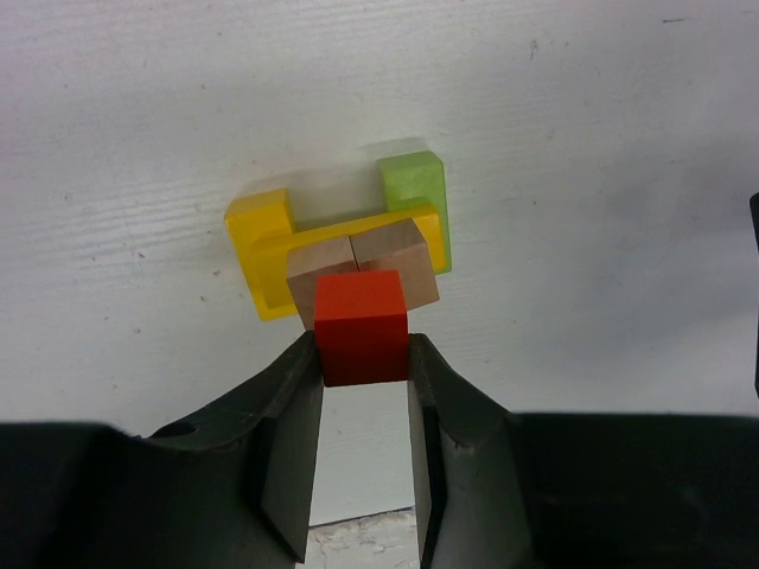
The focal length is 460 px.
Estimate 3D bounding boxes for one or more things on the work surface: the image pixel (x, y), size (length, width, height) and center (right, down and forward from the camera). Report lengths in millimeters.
green block: [414, 179]; [42, 25, 27]; [13, -36, 204] mm

